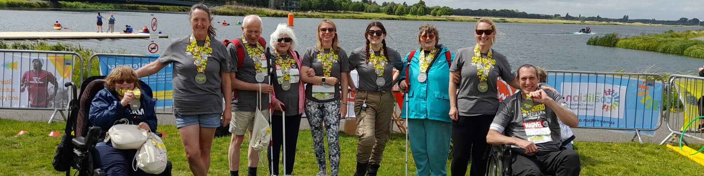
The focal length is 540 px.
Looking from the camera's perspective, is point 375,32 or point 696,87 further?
point 696,87

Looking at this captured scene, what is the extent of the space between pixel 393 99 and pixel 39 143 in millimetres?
4203

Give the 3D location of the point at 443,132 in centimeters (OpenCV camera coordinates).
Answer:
(80, 39, 469)

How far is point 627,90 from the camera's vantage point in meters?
8.09

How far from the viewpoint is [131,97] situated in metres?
3.94

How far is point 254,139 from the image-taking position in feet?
15.0

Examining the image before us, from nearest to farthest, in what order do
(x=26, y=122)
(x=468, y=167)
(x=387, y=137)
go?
(x=387, y=137) < (x=468, y=167) < (x=26, y=122)

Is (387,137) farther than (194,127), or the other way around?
(387,137)

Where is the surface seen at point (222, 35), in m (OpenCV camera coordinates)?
(-9.79, -3.99, 40.56)

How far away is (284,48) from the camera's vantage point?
462 cm

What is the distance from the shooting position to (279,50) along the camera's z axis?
4645 millimetres

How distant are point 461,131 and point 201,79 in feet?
7.06

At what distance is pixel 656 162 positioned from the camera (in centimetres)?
646

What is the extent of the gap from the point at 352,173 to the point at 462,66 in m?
1.77

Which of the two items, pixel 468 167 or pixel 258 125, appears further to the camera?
pixel 468 167

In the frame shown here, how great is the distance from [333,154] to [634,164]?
3.85 metres

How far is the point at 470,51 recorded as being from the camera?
454 centimetres

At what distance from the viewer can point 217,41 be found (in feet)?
13.7

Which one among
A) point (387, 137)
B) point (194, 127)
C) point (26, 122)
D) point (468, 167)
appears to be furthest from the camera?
point (26, 122)

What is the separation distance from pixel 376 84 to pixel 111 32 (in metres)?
35.7

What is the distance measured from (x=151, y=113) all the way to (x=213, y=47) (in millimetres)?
714

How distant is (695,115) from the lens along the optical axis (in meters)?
7.81

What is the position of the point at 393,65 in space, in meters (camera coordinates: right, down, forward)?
(0.39, -0.21, 4.92)
